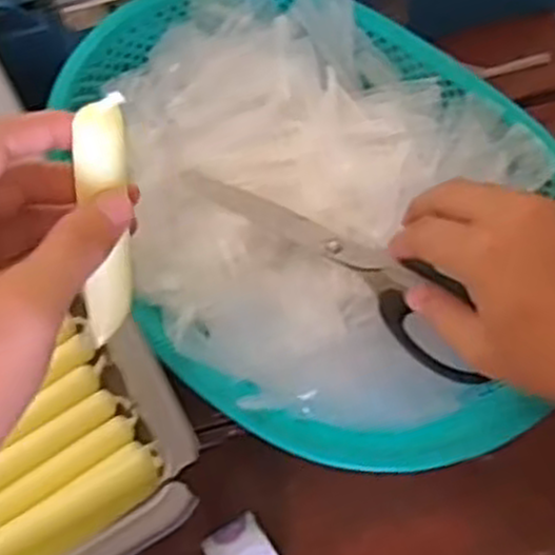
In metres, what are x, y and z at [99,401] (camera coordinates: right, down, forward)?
(-0.104, 0.071, 0.497)

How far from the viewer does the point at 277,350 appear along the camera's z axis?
1.476 ft

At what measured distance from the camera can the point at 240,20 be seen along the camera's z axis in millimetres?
500

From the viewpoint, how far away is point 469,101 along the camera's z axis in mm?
471

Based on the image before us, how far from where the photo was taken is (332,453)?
0.418 metres

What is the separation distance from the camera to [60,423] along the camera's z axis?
48.8cm

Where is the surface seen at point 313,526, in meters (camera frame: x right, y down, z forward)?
(0.020, 0.139, 0.489)

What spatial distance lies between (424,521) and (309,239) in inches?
6.94

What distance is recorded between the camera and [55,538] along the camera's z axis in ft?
1.563

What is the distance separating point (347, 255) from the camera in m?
0.470

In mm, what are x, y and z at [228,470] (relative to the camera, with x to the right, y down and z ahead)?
(-29, 110, 497)

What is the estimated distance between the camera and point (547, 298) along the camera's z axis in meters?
0.335

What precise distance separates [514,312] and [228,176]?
0.202 metres

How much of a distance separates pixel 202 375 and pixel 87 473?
116 millimetres

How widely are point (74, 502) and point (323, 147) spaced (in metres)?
0.244

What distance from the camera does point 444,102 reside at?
0.481m

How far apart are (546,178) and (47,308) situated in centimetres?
29.9
